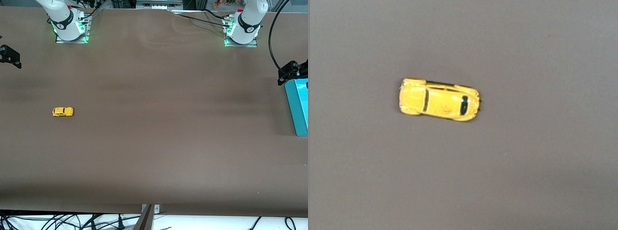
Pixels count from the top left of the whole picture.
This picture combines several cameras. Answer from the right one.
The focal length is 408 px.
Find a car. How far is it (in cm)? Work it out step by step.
Location: (438, 100)
Opposite edges: (398, 94), (479, 105)
Size in the image = √((479 − 398)² + (105 − 94)²) = 82 px
True size ≈ 10.8 cm
Depth = focal length × true size / size in the image = 408 × 10.8 / 82 = 53.7 cm
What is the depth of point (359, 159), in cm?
57.8
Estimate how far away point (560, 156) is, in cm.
56.8
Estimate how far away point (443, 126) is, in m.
0.56
